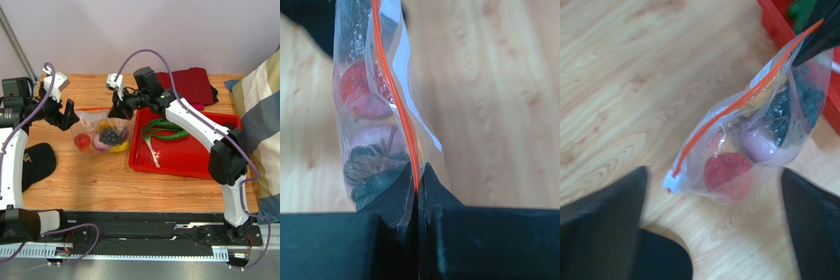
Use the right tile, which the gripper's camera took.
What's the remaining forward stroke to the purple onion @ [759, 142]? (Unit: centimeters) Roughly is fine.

About 6cm along the axis.

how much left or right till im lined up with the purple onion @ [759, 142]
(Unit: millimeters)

It's 40mm to the right.

